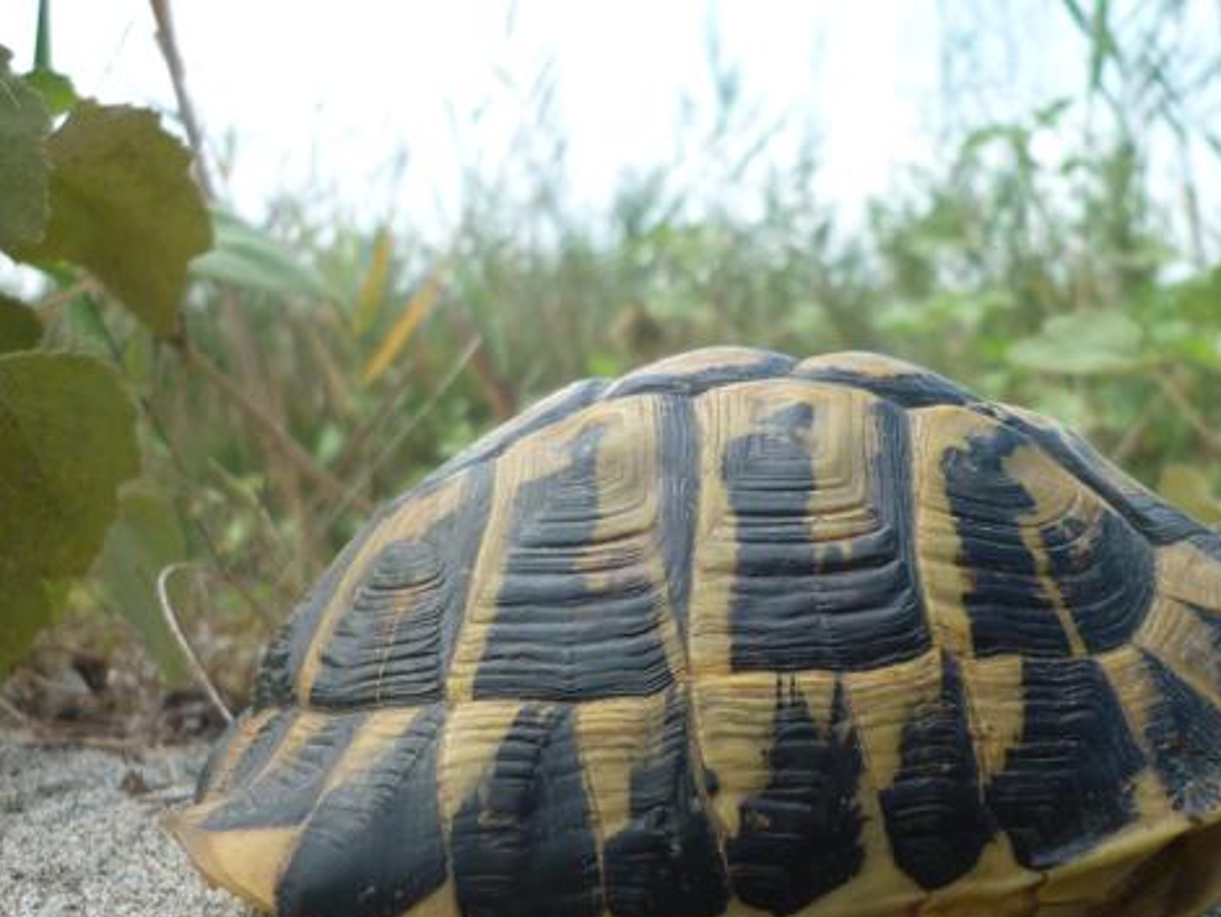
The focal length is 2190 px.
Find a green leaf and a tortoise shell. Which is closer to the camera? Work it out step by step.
Green leaf: pixel (125, 209), depth ≈ 37.3 cm
Tortoise shell: pixel (775, 692), depth ≈ 29.9 cm
Depths: 29.9 < 37.3
Closer to the camera: tortoise shell
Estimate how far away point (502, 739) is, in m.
0.299
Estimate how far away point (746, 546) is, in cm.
30.7
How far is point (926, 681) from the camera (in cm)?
30.1
